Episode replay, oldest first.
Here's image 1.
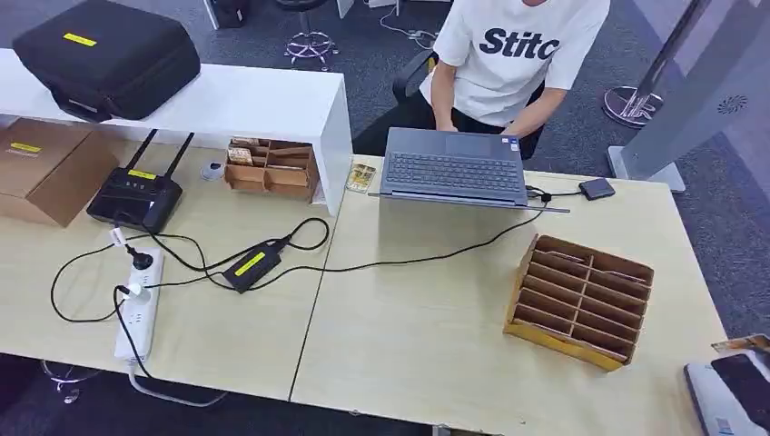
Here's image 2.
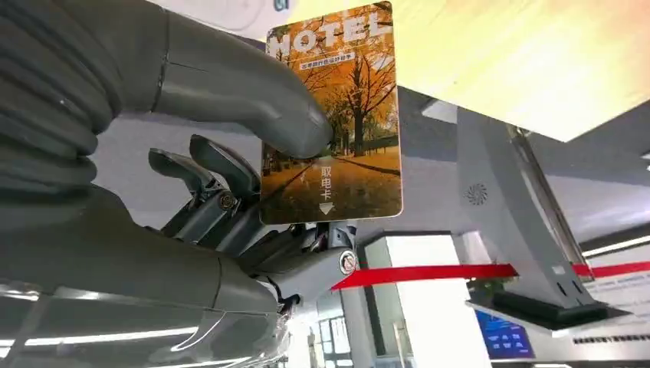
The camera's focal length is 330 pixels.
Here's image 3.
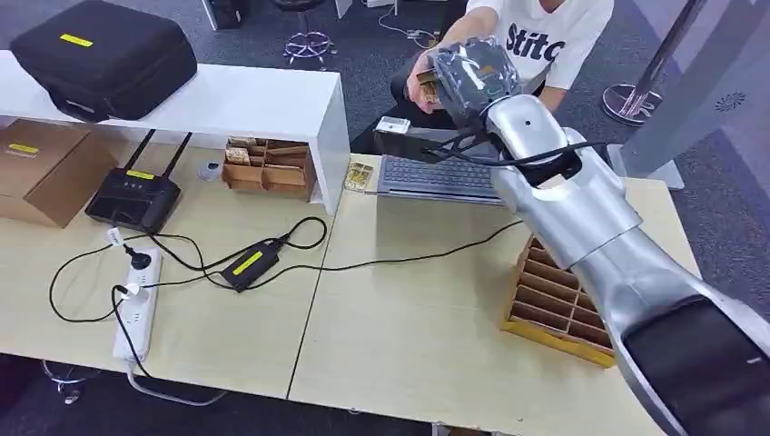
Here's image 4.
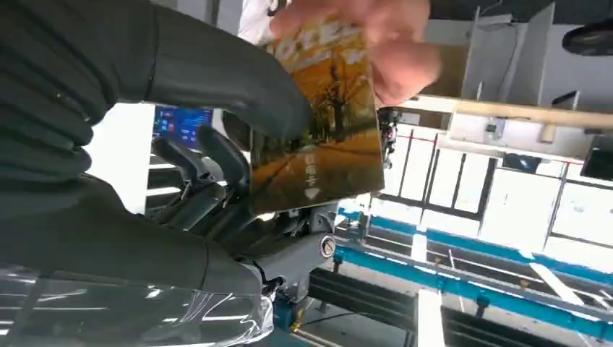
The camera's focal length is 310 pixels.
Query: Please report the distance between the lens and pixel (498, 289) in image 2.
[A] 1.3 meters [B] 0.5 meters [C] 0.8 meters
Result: [A] 1.3 meters
